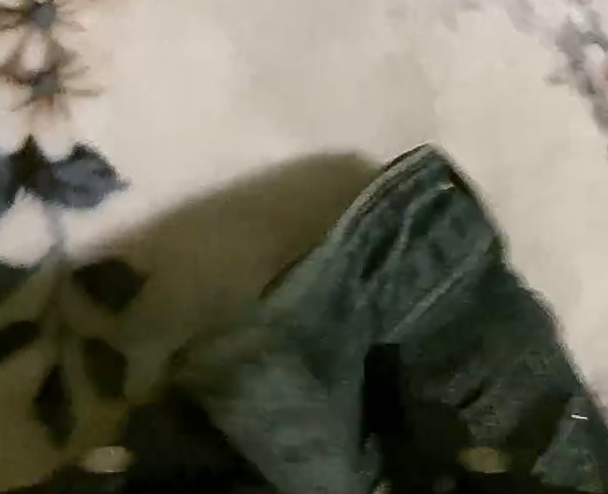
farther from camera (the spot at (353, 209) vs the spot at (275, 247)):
the spot at (275, 247)
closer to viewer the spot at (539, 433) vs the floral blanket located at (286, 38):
the spot at (539, 433)
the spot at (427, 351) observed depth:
0.141 meters
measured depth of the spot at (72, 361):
0.133 meters
